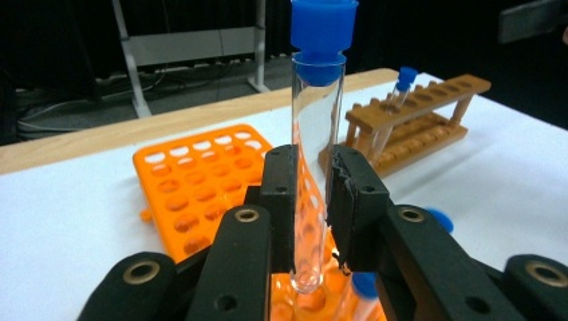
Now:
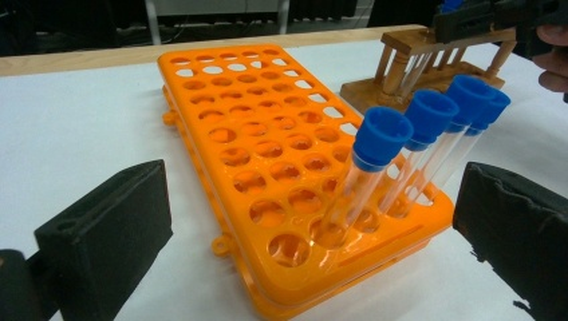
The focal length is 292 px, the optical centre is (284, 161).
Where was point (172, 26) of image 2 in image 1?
[152, 72]
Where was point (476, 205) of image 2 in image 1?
on the gripper
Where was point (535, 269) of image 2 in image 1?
on the gripper
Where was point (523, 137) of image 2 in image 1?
[489, 188]
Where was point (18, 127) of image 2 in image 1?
out of view
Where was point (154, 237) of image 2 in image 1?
on the gripper
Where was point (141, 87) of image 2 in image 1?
[119, 176]
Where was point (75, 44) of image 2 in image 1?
[56, 99]
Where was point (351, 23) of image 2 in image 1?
hidden
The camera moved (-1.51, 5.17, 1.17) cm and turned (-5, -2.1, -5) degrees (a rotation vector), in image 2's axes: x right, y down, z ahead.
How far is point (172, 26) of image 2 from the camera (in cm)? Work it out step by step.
In image 1: (152, 72)
Lens distortion: small
Corrected for the turn = (152, 72) rotated by (5, 2.1, 5) degrees = (170, 34)
Disparity in y = 34 − 26 = 8 px, too small to triangulate
Depth by eye ≈ 197.8 cm
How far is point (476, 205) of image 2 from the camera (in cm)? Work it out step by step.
In image 1: it moves with the camera, so can't triangulate
Depth by eye ≈ 7.9 cm
